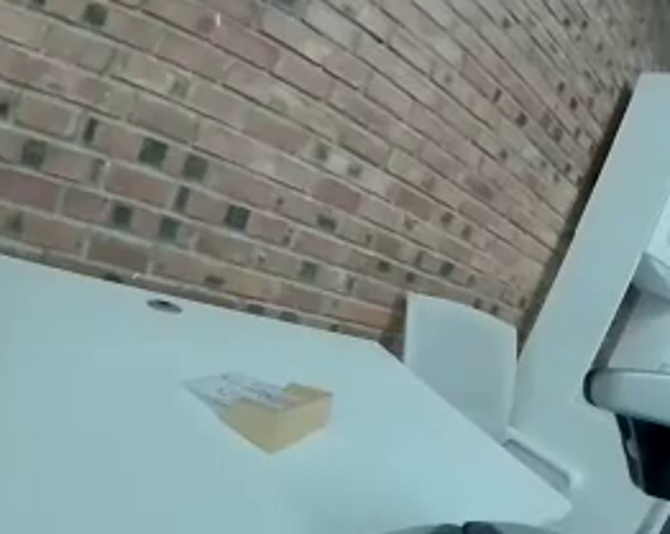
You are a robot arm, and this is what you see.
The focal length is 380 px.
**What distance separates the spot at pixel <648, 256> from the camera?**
Roughly 887 millimetres from the viewpoint.

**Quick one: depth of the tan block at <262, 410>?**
379 millimetres or so.

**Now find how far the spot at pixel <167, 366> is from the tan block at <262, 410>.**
Looks like 174 millimetres.

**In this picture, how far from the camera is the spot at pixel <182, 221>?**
The camera is 754 millimetres from the spot at pixel <182, 221>.

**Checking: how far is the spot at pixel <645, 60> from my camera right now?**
1094 millimetres.

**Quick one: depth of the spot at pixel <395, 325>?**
Its depth is about 996 millimetres.

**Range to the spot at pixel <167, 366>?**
486 millimetres or so.

